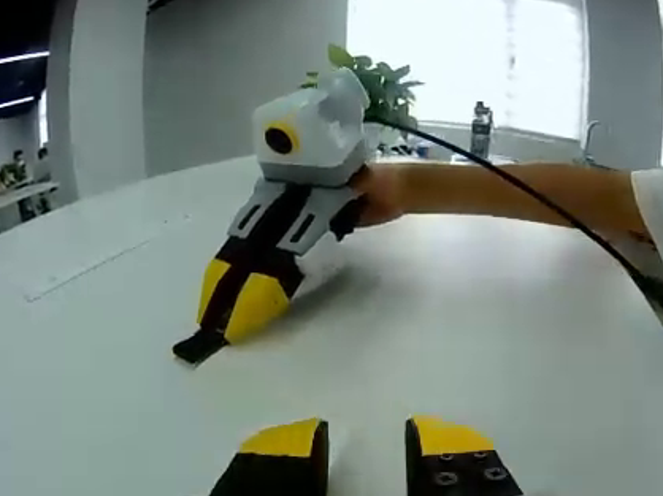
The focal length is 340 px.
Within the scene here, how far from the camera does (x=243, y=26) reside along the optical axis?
2.52m

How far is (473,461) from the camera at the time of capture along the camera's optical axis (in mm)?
71

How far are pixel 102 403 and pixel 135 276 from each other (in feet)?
0.58

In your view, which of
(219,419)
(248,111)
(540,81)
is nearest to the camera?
(219,419)

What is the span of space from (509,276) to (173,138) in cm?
379.1

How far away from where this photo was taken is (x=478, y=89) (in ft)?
6.59

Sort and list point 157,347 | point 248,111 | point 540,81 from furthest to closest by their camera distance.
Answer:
point 248,111, point 540,81, point 157,347

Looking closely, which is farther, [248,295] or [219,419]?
[248,295]

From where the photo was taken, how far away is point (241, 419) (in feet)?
0.50

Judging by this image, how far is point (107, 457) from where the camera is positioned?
116mm

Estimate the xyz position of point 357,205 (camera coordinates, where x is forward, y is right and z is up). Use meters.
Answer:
(0.248, 0.019, 0.032)

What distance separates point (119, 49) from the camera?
6.770 feet

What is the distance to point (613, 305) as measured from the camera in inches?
8.88

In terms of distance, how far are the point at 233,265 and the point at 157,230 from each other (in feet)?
0.90

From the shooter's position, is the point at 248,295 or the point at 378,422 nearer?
the point at 378,422

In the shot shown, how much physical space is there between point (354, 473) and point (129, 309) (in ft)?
0.74

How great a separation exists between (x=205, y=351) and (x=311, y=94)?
0.19 meters

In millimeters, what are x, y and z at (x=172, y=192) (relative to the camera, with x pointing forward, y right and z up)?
(671, -350, 124)

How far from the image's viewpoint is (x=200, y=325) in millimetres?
217

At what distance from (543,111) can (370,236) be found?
2240 mm

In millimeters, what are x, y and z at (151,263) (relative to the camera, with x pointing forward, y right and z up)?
(329, -197, -15)

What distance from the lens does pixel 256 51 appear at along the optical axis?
8.386 ft

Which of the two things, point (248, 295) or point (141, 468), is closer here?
point (141, 468)
